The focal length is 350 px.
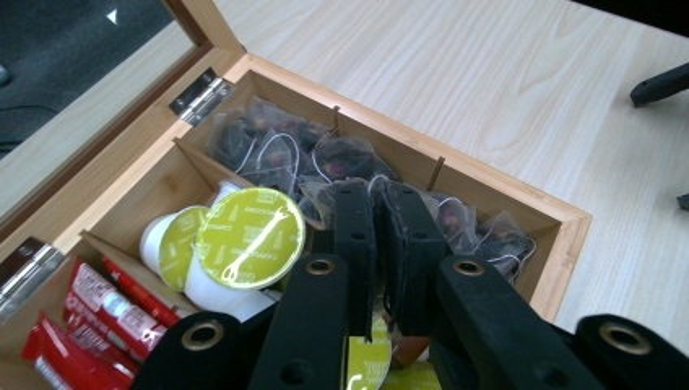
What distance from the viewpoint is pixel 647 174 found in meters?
0.27

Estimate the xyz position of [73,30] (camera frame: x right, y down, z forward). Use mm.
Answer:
(-1028, -628, 1333)

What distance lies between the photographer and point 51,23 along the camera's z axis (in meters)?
1.36

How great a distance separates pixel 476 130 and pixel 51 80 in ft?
4.91

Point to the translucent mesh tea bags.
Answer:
(342, 158)

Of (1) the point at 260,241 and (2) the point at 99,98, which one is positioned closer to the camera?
(1) the point at 260,241

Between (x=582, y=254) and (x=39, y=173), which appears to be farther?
(x=39, y=173)

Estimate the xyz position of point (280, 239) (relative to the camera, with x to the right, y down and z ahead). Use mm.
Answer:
(-30, 22, 167)

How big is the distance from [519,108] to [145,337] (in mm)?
319

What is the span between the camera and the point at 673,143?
0.926 feet

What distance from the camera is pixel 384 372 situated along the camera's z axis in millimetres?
142

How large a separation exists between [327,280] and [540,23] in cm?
40.0

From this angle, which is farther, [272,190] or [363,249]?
[272,190]

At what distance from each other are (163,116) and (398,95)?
0.20 m

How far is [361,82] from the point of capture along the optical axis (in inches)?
12.91

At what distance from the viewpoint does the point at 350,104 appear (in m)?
0.22

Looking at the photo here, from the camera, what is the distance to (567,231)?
174 mm

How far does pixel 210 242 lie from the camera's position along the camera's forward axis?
16.9 cm
